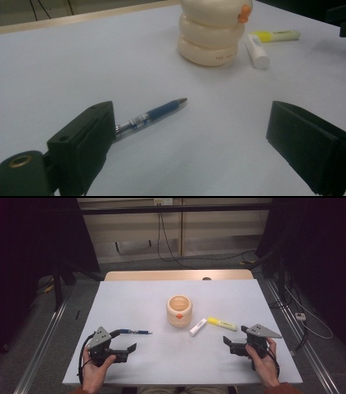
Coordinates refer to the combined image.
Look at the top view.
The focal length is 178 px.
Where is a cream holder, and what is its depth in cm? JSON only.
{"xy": [209, 34], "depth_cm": 24.5}
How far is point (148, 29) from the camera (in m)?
0.369
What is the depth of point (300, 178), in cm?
16.8
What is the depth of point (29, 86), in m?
0.228
